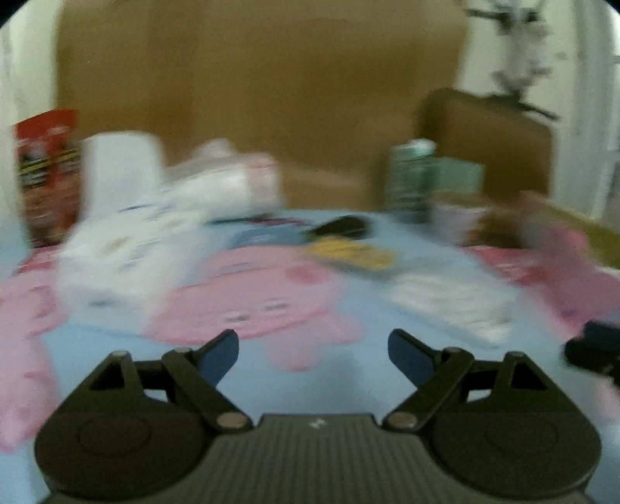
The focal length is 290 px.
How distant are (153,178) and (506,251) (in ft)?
1.413

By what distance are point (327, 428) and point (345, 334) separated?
0.448ft

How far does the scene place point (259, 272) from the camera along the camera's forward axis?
0.250 metres

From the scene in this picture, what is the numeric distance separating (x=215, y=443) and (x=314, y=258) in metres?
0.236

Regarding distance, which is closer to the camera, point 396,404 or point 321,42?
point 396,404

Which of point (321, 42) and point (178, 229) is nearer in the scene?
point (178, 229)

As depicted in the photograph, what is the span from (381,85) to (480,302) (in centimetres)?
35.4

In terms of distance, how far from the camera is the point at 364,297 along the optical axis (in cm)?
22.9

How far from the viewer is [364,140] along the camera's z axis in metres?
0.431

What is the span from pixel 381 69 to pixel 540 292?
38.3 centimetres

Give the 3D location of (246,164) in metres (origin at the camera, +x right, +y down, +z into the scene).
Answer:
(-0.089, -0.127, 0.333)

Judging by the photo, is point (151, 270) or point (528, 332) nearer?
point (151, 270)

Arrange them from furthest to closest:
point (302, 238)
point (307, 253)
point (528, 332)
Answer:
point (302, 238) > point (307, 253) > point (528, 332)

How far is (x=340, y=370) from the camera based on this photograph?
16.4cm

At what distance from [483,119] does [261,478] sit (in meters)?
0.556

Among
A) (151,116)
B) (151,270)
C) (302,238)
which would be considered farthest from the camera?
(151,116)

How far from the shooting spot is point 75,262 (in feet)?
0.448

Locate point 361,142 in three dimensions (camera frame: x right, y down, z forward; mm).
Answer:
(70, -200, 432)

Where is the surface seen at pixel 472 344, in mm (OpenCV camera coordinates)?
(113, 57, 186)

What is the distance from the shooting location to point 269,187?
0.342 metres

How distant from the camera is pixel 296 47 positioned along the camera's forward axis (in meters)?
0.336

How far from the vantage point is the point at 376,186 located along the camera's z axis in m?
0.468

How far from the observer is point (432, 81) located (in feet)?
1.246
